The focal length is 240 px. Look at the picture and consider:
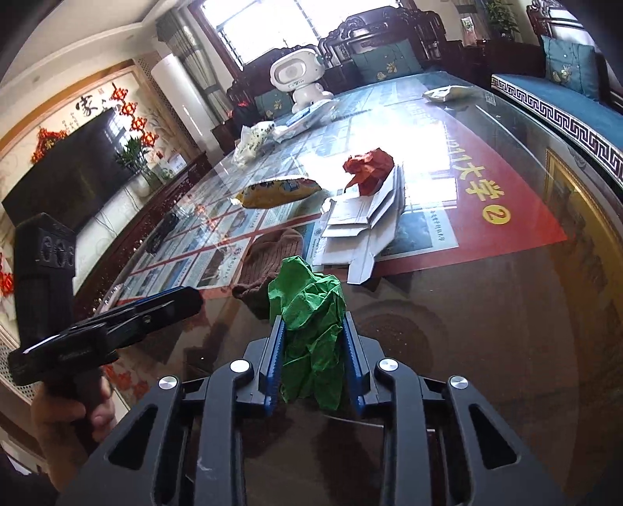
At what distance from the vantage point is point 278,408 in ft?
0.403

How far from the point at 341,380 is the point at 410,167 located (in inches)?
9.08

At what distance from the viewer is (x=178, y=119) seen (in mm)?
2086

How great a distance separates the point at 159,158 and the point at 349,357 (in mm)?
2753

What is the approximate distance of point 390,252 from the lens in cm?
16.9

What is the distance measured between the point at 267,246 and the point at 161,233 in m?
0.373

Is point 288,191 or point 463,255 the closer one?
point 463,255

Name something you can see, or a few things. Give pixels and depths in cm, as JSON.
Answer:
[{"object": "crumpled green paper ball", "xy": [307, 311], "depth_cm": 10.8}]

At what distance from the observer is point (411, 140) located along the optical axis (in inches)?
11.16

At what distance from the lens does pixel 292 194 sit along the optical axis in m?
0.266

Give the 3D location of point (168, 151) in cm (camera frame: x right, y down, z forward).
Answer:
(-156.4, -121.5, 210.4)

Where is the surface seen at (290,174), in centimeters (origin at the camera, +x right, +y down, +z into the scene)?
(-3.2, -14.3, 37.5)

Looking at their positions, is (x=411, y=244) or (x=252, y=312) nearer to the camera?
(x=411, y=244)

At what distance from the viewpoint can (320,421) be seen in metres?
0.108

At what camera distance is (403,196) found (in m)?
0.142

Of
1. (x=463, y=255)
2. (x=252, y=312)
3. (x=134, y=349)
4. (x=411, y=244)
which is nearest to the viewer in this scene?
(x=463, y=255)

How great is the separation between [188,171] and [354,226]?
203.2cm

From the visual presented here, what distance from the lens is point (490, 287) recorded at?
4.43 inches
